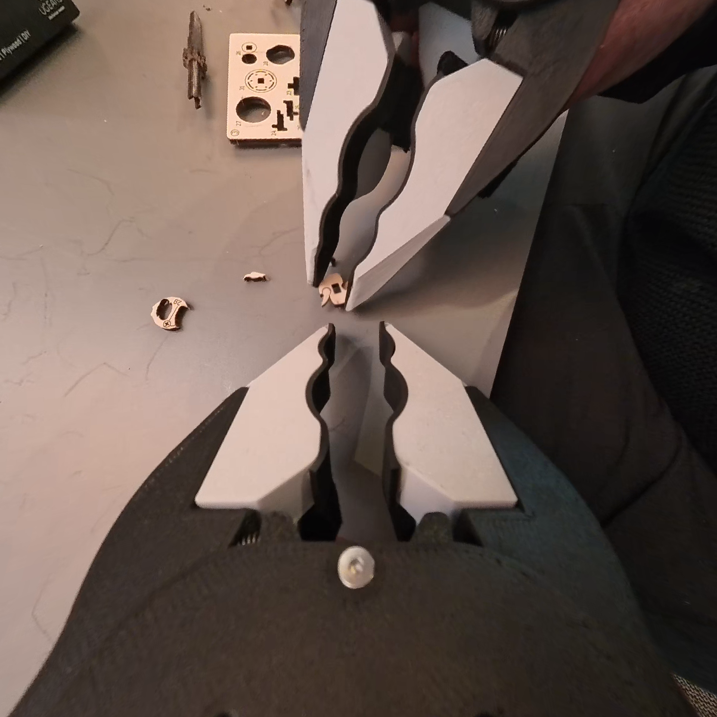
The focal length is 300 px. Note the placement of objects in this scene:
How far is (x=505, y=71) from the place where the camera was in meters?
0.088

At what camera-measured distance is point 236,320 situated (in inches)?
6.32

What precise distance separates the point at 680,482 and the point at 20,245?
1.194 ft

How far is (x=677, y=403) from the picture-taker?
0.482 feet

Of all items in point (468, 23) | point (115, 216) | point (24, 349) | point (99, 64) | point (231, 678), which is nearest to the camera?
point (231, 678)

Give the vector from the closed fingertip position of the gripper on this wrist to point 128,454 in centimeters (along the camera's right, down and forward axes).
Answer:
(-10.8, 6.1, -1.0)

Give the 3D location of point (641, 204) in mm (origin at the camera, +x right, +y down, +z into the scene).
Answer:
(152, -83, 162)

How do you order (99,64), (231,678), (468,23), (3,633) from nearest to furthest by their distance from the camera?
(231,678) < (468,23) < (3,633) < (99,64)

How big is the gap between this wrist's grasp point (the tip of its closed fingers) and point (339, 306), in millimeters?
20

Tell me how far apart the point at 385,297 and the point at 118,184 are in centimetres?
17.3

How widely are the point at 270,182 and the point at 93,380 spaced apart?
5.75 inches

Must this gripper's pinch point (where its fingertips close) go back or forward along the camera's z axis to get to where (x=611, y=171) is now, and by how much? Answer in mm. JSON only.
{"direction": "forward", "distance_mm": 41}

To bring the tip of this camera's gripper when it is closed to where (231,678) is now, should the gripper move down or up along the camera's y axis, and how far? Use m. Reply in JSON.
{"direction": "down", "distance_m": 0.057}

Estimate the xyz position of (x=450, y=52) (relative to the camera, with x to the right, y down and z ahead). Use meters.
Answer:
(0.031, -0.103, 0.101)

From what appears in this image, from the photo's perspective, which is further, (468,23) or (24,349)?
(24,349)

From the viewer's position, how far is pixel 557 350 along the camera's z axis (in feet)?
0.537

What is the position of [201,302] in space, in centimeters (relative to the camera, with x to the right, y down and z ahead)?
(-8.5, -3.0, 16.2)

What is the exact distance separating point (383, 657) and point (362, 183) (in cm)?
16.9

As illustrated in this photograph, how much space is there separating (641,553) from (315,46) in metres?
0.263

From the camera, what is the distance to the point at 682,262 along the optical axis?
0.451 feet

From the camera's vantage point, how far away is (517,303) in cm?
17.1

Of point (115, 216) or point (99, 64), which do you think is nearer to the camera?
point (115, 216)

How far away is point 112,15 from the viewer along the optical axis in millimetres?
215

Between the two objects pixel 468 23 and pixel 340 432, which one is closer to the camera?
pixel 468 23

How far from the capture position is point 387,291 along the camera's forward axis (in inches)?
6.61

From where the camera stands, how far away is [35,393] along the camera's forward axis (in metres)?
0.147
